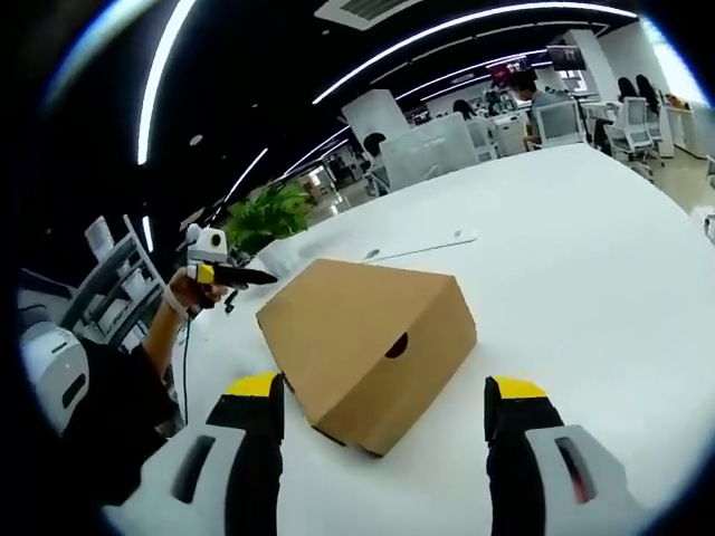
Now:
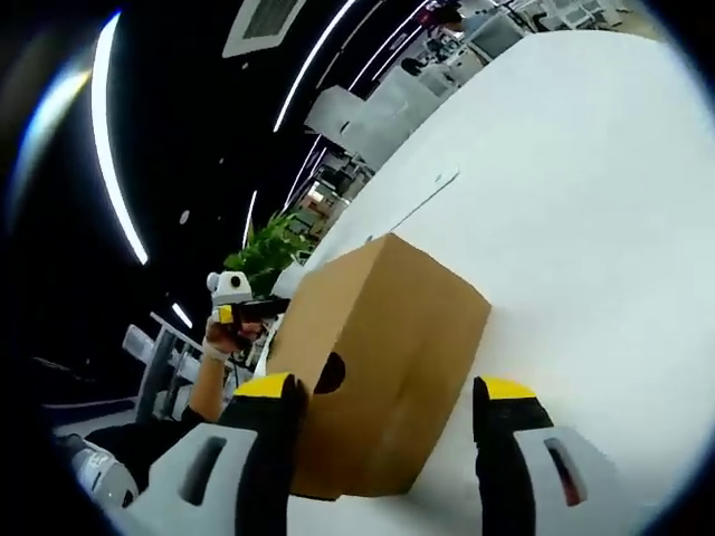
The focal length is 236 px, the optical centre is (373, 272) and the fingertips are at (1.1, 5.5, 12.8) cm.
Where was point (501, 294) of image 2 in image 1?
[493, 333]
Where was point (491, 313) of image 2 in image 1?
[476, 345]
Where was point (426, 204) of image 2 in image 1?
[440, 249]
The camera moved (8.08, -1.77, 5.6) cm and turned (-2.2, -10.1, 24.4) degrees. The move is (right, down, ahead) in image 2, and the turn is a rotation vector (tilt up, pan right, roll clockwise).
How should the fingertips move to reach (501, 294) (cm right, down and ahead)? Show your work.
Same point in image 1: (493, 333)
Lens distortion: too large to triangulate
Depth ≈ 14.5 cm
Right of the camera ≈ 8.8 cm
Down from the camera ≈ 1.5 cm
From the fingertips = (right, down, depth) - fingertips = (8.8, 1.5, 14.5) - (1.1, 5.5, 12.8) = (7.7, -4.0, 1.7) cm
Would the fingertips close on that exact spot? no
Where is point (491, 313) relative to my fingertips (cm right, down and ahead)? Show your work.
Same point in image 1: (476, 345)
Lens distortion: too large to triangulate
Depth ≈ 14.5 cm
Right of the camera ≈ 8.0 cm
Down from the camera ≈ 2.8 cm
From the fingertips = (right, down, depth) - fingertips = (8.0, 2.8, 14.5) - (1.1, 5.5, 12.8) = (6.9, -2.7, 1.7) cm
Would the fingertips close on that exact spot? no
